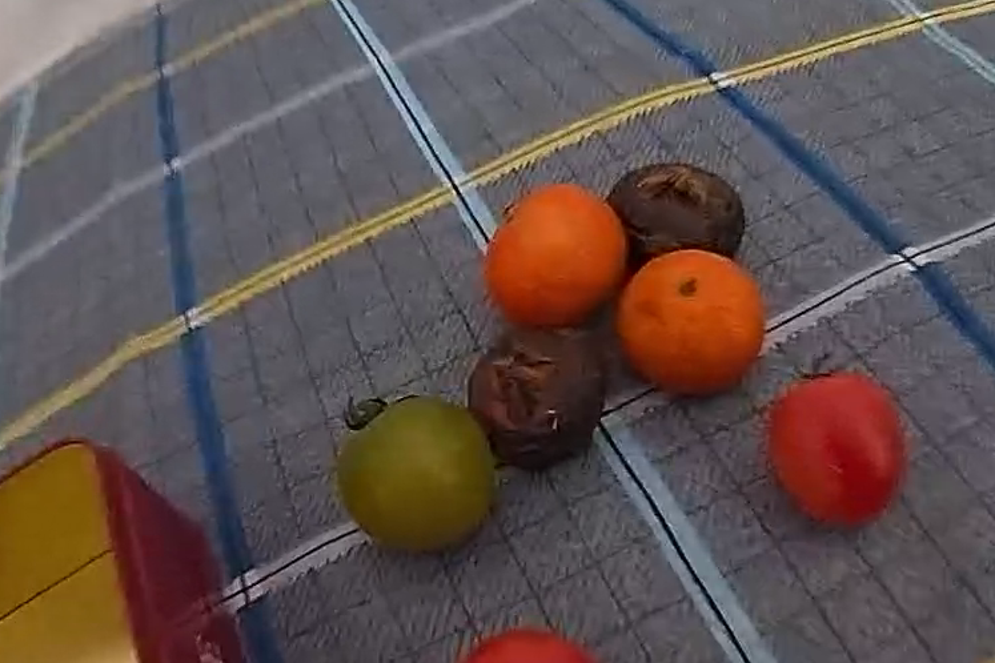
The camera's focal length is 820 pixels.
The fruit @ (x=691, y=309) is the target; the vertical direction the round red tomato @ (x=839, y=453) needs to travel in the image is up.
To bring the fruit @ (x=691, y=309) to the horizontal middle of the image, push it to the left.
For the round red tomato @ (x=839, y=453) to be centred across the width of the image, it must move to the left.
